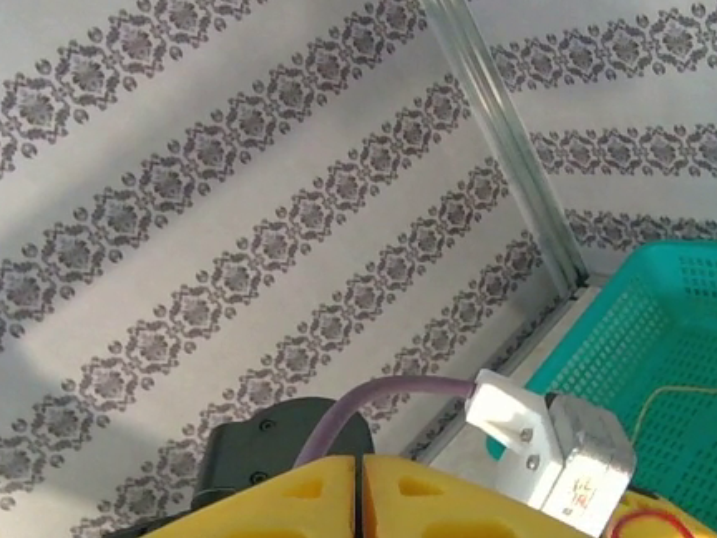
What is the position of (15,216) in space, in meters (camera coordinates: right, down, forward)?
(-0.334, -0.051, 0.626)

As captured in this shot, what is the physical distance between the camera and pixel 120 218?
678 millimetres

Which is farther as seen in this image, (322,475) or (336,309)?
(336,309)

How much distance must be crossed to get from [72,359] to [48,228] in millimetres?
139

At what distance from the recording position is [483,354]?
0.983m

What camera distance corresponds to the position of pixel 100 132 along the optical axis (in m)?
0.653

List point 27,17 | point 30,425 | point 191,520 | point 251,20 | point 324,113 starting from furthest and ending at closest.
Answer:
point 324,113, point 251,20, point 30,425, point 27,17, point 191,520

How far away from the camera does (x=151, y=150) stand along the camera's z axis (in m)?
0.682

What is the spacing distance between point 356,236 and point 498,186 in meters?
0.246

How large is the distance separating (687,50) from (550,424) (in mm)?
545

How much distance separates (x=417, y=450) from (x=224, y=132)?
1.706 feet

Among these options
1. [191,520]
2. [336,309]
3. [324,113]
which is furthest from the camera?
[336,309]

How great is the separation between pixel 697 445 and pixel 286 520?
28.14 inches

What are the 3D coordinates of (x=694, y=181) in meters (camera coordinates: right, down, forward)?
(0.390, -0.101, 0.756)

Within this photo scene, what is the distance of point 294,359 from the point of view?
2.676ft

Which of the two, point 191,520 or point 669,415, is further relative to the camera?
point 669,415

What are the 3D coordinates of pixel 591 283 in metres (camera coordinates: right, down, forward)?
(0.355, 0.021, 0.999)

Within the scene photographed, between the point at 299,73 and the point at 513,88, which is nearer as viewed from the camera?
the point at 299,73

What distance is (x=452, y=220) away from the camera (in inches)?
35.82

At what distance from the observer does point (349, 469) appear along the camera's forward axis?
85 mm

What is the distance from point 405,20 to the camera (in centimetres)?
81.7

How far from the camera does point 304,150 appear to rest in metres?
0.775

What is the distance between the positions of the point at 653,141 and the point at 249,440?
2.205 feet
